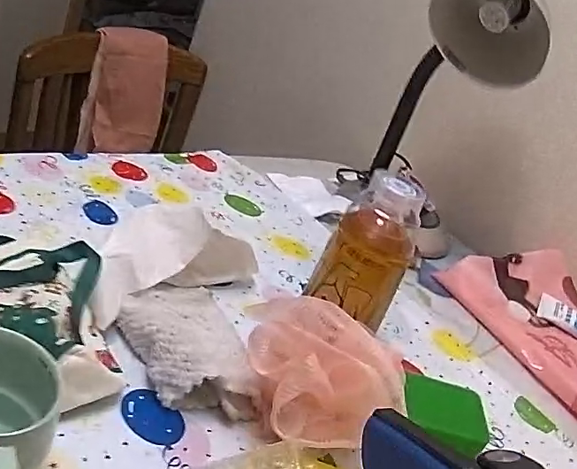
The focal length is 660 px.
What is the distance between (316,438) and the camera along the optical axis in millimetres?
424

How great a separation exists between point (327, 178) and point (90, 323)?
57.5 centimetres

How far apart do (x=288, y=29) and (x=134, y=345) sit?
0.875m

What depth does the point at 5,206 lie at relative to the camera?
604 mm

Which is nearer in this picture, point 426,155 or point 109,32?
point 426,155

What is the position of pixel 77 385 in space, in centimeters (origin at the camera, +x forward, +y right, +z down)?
(40.5, -13.5, 9.8)

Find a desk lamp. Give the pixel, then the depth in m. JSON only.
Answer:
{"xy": [489, 22], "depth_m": 0.687}

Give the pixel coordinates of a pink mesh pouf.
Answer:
[322, 376]

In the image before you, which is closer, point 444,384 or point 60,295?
point 60,295

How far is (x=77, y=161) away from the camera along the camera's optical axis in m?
0.742

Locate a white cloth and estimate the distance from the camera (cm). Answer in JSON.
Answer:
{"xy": [185, 243], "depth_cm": 58.2}

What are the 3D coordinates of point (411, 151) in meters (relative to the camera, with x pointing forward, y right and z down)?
(1.088, 0.207, -0.136)

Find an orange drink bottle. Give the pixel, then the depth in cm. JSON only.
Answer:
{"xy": [366, 261], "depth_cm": 49.1}

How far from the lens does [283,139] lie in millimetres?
1259

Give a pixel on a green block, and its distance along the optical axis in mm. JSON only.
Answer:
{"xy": [445, 411], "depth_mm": 532}

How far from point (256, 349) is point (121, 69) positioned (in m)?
0.919

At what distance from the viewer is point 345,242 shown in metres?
0.499

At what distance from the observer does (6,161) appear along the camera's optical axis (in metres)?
0.683

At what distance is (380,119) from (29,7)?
149.9cm

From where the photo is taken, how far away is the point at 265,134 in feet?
4.226

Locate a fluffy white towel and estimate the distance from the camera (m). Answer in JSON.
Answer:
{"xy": [185, 345], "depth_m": 0.474}

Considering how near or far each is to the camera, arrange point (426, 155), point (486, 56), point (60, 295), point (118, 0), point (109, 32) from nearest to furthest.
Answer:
point (60, 295) < point (486, 56) < point (426, 155) < point (109, 32) < point (118, 0)

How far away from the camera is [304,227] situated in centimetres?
81.4
